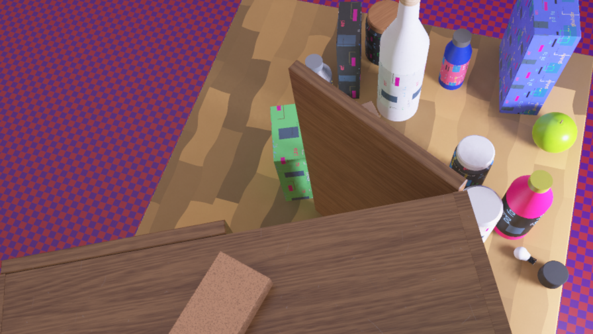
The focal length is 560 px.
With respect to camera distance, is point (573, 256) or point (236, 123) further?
point (573, 256)

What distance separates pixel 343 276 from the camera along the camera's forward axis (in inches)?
19.44

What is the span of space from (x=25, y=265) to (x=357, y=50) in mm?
605

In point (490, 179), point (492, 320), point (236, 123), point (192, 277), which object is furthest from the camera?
point (236, 123)

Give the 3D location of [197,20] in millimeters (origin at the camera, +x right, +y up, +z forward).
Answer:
(-363, 537, 2061)

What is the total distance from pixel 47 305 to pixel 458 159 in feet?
1.972

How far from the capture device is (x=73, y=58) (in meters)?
2.042

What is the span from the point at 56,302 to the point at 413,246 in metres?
0.326

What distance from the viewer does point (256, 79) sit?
1105 mm

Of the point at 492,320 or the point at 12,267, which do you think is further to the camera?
the point at 12,267

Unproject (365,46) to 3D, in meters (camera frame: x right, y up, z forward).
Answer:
(0.132, 0.230, 1.076)

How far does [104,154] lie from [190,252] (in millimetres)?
1449

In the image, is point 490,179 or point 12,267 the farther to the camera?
point 490,179

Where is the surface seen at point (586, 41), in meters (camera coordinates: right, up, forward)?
(0.960, 0.415, 1.859)

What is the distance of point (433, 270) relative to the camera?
0.488m

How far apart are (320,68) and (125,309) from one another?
0.572 m

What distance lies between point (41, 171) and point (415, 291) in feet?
5.475

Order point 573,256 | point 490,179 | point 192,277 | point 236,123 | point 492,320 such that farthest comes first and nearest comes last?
point 573,256 → point 236,123 → point 490,179 → point 192,277 → point 492,320

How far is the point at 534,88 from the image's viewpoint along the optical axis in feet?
3.081

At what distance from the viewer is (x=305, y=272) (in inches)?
19.62

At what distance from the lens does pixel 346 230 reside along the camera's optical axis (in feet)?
1.677

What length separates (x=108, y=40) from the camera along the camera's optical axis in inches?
81.17

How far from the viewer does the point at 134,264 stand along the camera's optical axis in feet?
1.697
